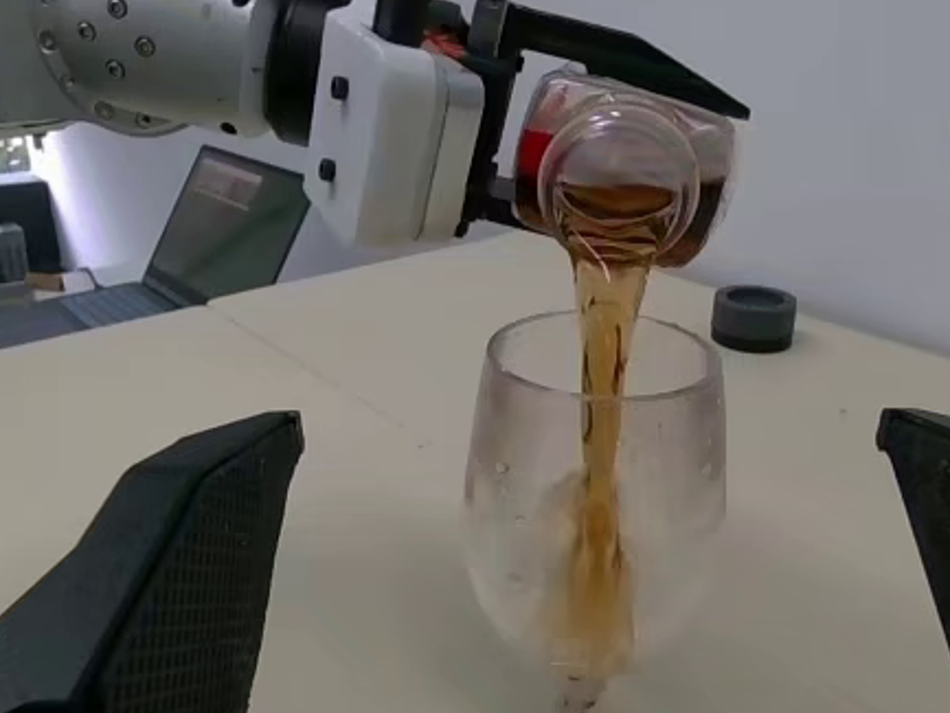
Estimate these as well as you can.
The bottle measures 5.2 cm across.
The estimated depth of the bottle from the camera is 19.6 cm.
